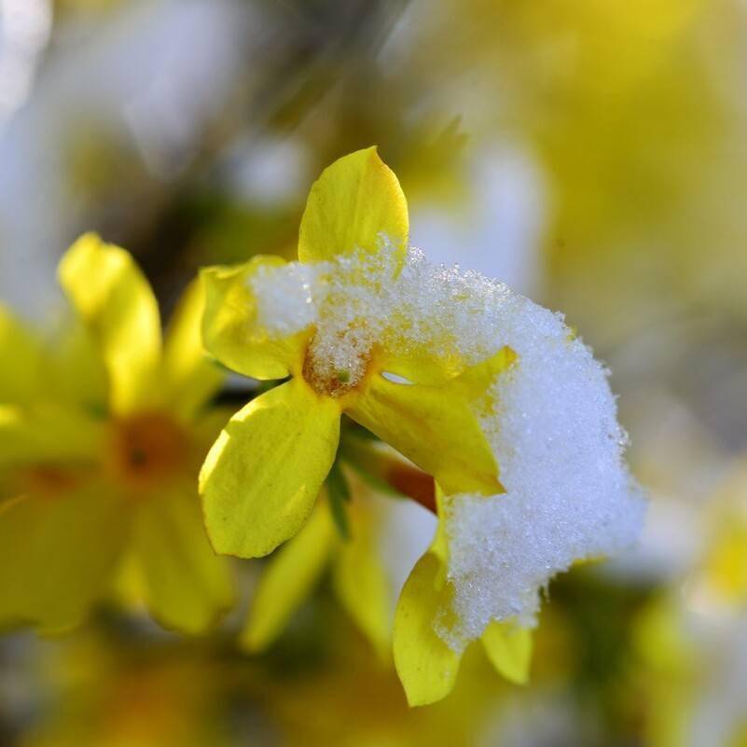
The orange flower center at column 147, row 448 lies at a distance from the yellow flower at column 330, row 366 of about 2.4cm.
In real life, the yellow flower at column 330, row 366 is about 2.2cm long.
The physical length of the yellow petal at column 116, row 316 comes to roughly 1.2cm.
